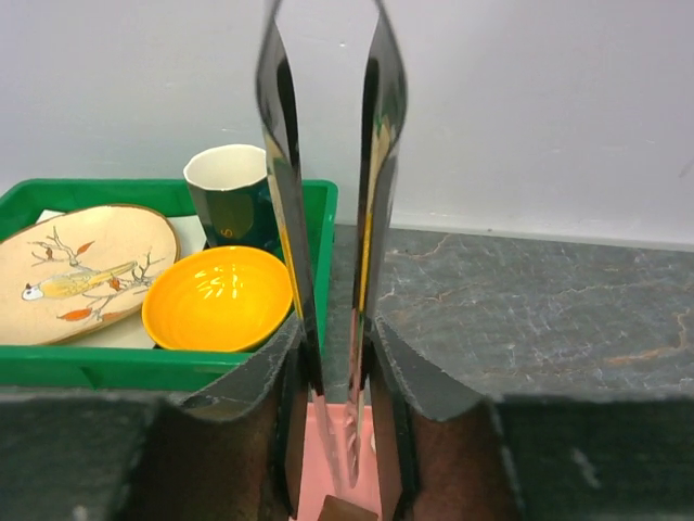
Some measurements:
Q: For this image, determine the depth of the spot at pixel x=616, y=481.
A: 0.030 metres
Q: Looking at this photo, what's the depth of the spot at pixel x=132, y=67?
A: 0.456 metres
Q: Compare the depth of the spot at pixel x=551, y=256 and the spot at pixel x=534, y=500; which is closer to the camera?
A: the spot at pixel x=534, y=500
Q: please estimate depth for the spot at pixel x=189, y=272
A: 0.384 metres
